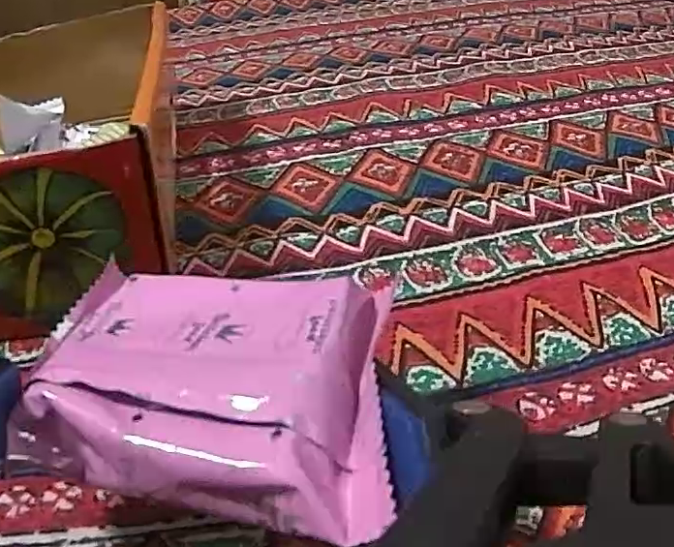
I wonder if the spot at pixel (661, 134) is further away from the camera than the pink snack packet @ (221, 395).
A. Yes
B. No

A. Yes

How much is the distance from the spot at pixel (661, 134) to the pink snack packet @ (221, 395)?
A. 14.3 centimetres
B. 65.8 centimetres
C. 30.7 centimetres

C. 30.7 centimetres

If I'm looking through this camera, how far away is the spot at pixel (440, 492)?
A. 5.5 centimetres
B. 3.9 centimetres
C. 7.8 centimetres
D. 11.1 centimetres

C. 7.8 centimetres

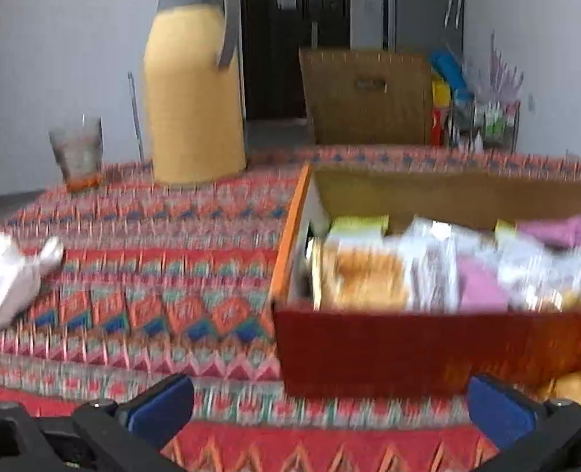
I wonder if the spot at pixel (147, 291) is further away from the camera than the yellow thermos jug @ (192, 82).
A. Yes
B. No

B. No

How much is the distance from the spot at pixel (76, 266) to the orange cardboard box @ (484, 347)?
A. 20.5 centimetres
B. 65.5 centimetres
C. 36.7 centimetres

C. 36.7 centimetres

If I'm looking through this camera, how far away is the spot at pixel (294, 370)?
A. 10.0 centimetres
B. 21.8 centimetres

B. 21.8 centimetres

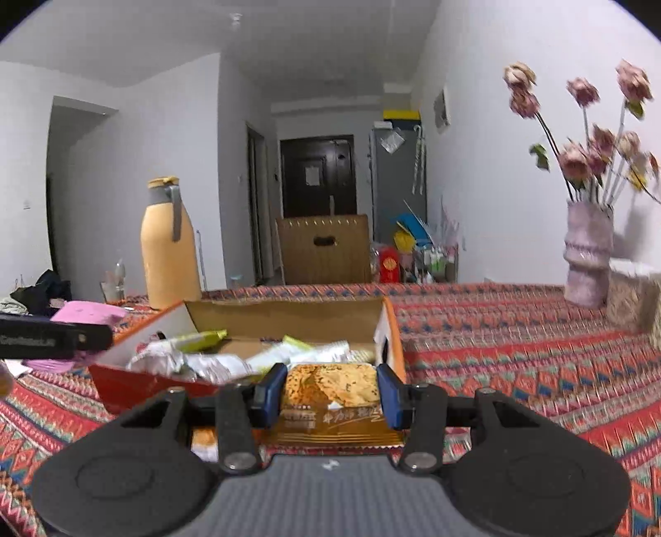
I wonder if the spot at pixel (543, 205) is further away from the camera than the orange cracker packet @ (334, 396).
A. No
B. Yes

B. Yes

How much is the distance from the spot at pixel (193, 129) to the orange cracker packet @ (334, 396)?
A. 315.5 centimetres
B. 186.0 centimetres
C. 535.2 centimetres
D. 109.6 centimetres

A. 315.5 centimetres

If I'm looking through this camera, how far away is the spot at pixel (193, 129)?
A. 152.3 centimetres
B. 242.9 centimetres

B. 242.9 centimetres

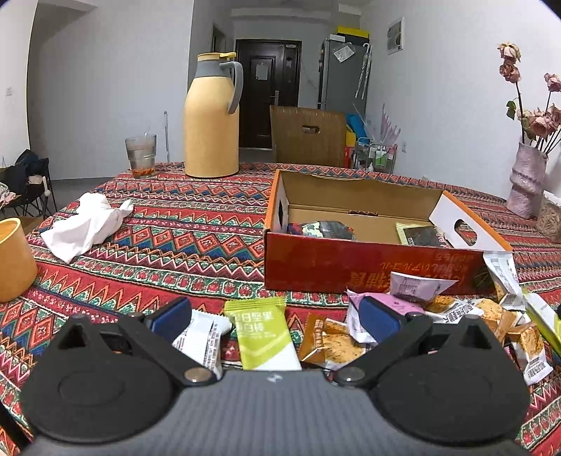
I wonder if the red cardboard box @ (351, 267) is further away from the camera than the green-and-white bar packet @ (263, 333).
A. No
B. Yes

B. Yes

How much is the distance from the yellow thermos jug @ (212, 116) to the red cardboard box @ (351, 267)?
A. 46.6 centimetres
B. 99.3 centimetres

A. 46.6 centimetres

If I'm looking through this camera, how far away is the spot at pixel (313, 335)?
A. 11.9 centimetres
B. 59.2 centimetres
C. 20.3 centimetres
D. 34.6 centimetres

C. 20.3 centimetres

